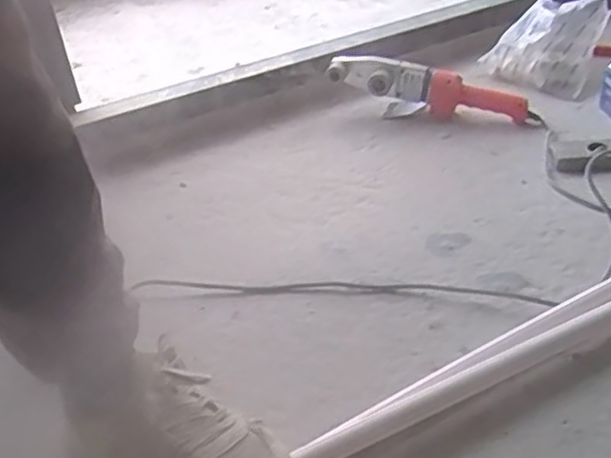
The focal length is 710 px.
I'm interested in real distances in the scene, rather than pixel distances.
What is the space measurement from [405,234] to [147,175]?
0.446 meters

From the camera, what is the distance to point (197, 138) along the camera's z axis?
124.8 centimetres

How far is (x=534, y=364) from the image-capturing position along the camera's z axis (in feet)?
2.490

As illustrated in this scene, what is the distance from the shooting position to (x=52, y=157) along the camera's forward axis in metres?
0.470

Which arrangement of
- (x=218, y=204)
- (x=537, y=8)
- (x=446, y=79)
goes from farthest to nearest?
(x=537, y=8), (x=446, y=79), (x=218, y=204)

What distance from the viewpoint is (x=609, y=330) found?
0.798 meters

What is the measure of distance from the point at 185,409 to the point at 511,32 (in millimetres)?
1074

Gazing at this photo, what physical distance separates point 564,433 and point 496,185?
1.482 ft

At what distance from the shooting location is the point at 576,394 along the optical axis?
733 millimetres

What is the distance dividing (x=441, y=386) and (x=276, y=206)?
0.425 meters

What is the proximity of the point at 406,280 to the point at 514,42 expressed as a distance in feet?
2.167

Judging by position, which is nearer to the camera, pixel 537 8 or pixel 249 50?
pixel 537 8

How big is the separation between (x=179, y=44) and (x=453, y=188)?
92.7cm

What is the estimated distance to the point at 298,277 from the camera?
0.901 metres

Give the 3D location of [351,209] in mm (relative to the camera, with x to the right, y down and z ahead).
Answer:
(67, -29, 1028)

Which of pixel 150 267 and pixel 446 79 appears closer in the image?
pixel 150 267

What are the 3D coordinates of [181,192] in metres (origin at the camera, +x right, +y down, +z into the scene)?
(-0.197, -0.058, 1.121)

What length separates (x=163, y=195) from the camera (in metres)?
1.118

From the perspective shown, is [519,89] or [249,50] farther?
[249,50]

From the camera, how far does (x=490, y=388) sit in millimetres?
736

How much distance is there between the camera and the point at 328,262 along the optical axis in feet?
3.047

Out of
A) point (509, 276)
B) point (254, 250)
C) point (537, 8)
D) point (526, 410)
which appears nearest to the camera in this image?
point (526, 410)

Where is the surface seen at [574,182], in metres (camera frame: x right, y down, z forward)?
(0.385, -0.067, 1.026)
